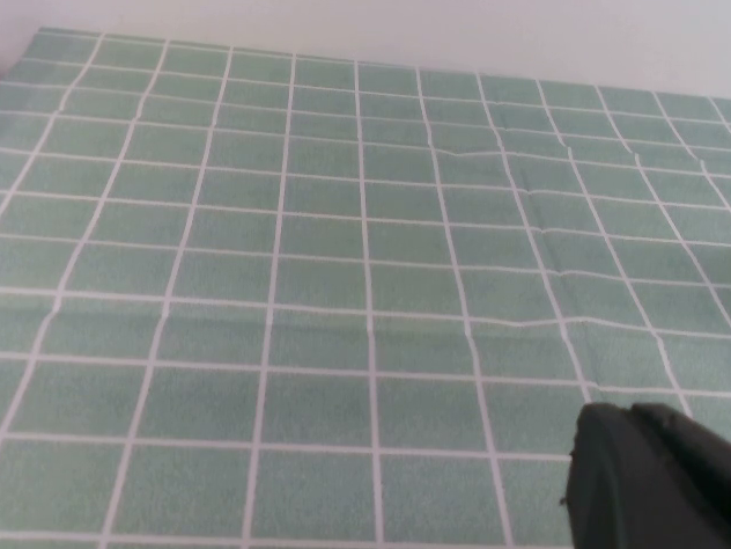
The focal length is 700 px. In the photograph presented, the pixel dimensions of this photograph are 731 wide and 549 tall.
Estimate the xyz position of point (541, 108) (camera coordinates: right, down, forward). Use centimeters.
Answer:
(16.6, -15.6, 66.7)

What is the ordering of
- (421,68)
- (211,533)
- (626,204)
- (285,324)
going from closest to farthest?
(211,533) < (285,324) < (626,204) < (421,68)

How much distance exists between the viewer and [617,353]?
411 millimetres

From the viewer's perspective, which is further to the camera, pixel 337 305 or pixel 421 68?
pixel 421 68

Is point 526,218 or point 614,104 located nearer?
point 526,218

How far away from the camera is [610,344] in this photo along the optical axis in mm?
417

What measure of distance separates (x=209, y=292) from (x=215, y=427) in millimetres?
103

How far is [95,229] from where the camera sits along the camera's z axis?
465 mm

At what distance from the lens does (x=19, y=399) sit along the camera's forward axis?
354 mm

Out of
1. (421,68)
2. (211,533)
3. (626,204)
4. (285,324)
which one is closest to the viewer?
(211,533)

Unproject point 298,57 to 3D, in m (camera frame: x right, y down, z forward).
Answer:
(-0.067, -0.219, 0.711)

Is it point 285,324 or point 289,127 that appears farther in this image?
point 289,127

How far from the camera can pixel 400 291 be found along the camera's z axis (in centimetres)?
44.1

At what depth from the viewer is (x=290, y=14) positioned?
0.68m

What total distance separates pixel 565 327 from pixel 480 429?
101 mm

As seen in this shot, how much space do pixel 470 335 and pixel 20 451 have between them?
244 mm

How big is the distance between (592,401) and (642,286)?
117mm

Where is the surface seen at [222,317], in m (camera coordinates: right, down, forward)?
(-0.084, 0.026, 0.410)

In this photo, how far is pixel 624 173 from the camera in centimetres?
58.1

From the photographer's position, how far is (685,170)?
0.59m

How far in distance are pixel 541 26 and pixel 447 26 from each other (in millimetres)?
91

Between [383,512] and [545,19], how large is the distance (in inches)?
20.88

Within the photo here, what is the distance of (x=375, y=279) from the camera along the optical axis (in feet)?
1.47
